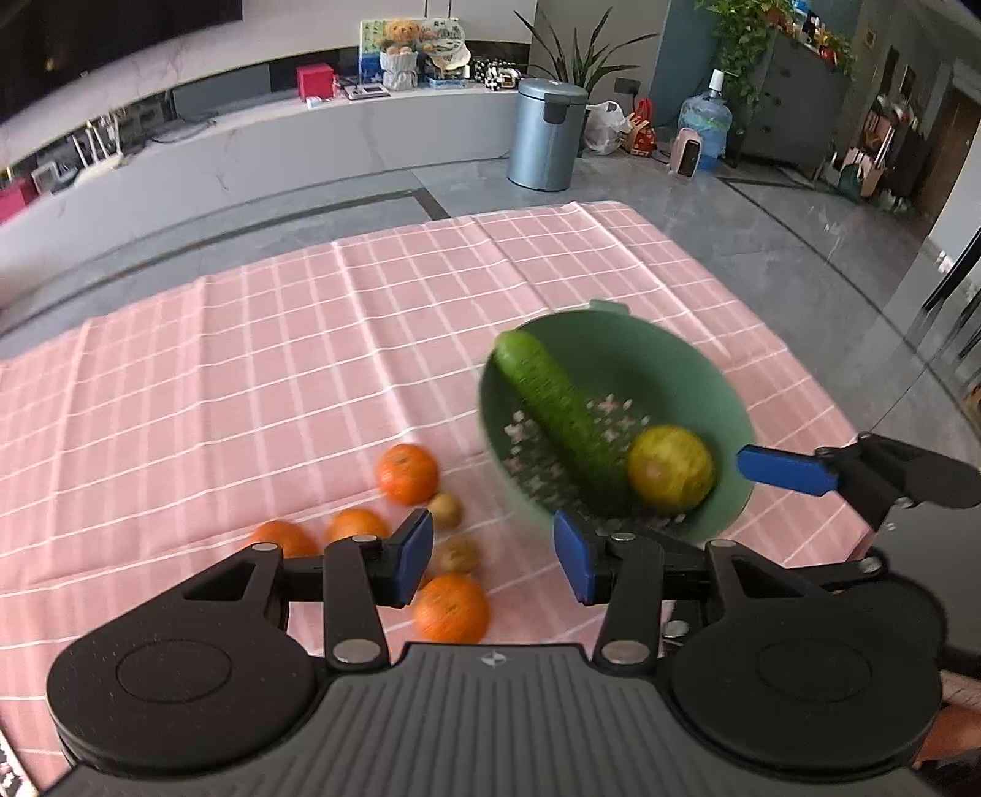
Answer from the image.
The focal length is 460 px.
Q: how wide the cucumber @ column 557, row 405 is (centimeters)? No need to be exact. Number only.
A: 3
Q: The round green plastic colander @ column 638, row 374 or the cucumber @ column 557, row 405, which one's closer?
A: cucumber
